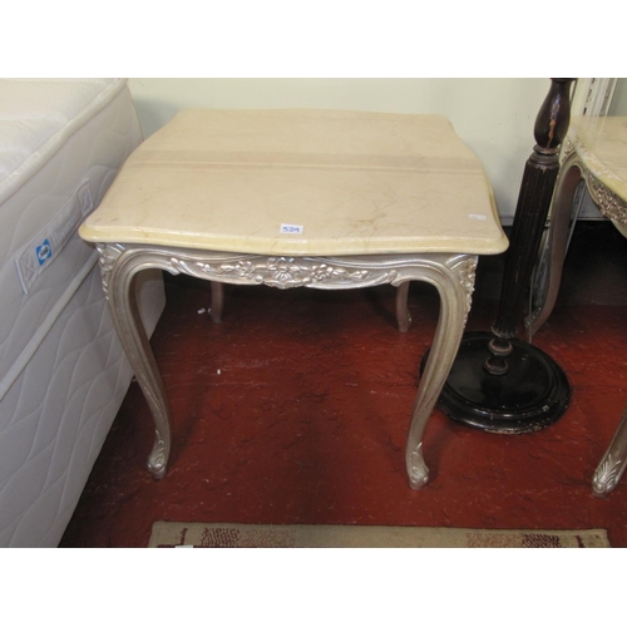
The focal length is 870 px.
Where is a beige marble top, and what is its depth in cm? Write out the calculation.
Location: (302, 184)
Opposite edges: (110, 188), (490, 188)
Apparent size = 490 - 110 = 380 px
Actual size ≈ 57.9 cm
Distance = focal length × actual size / apparent size = 870 × 57.9 / 380 = 132.6 cm
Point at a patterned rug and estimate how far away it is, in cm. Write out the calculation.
Location: (363, 537)
Opposite edges: (152, 533), (607, 541)
Apparent size = √((607 - 152)² + (541 - 533)²) = 455 px
Actual size ≈ 74.4 cm
Distance = focal length × actual size / apparent size = 870 × 74.4 / 455 = 142.3 cm
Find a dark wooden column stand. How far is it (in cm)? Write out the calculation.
Location: (498, 355)
Opposite edges: (495, 430), (556, 79)
Apparent size = √((556 - 495)² + (430 - 79)²) = 356 px
Actual size ≈ 66.2 cm
Distance = focal length × actual size / apparent size = 870 × 66.2 / 356 = 161.8 cm
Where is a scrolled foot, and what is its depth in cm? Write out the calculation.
Location: (418, 469)
Opposite edges: (418, 445), (418, 489)
Apparent size = 489 - 445 = 44 px
Actual size ≈ 7.5 cm
Distance = focal length × actual size / apparent size = 870 × 7.5 / 44 = 148.3 cm
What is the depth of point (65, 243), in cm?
137.9
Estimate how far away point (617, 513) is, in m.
1.465
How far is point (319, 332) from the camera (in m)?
1.855
